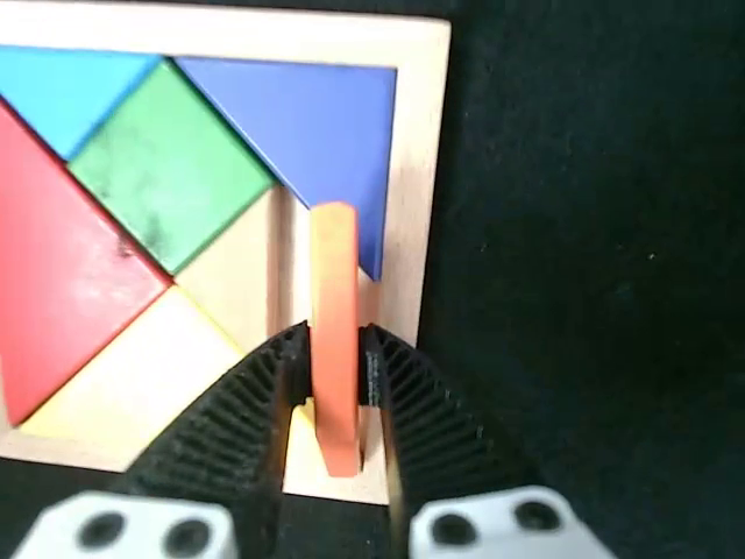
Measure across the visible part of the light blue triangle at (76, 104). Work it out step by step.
Actual size ~ 2.4 cm
Edge pixels: (74, 155), (79, 51)
Size in pixels = sqrt((79 - 74)**2 + (155 - 51)**2) = 104 px
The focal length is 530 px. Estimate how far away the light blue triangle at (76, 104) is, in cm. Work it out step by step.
Depth = focal length * actual size / size in pixels = 530 * 2.4 / 104 = 12.2 cm
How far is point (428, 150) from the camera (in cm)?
12.1
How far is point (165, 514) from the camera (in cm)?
7.5
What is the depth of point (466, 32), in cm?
11.6
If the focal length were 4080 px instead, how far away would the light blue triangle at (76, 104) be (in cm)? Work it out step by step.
Depth = focal length * actual size / size in pixels = 4080 * 2.4 / 104 = 94.2 cm
